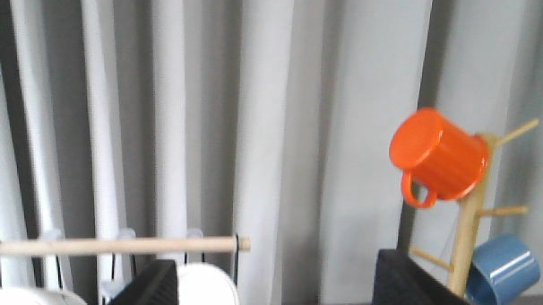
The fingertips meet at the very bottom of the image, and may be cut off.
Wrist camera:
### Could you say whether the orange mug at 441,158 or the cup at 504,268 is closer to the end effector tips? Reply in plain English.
My pick is the orange mug.

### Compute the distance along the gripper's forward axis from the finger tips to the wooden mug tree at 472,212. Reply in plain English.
32.5cm along the approach axis.

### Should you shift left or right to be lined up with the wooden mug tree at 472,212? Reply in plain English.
Right, I think.

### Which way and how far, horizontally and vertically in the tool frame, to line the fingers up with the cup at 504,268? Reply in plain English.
You'd move 23.8cm to the right and 19.2cm down.

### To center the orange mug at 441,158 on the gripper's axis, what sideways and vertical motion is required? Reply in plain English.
It's 14.6cm to the right and 5.8cm down.

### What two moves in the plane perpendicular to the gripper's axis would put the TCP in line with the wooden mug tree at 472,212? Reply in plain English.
Move 20.2cm to the right and 13.2cm down.

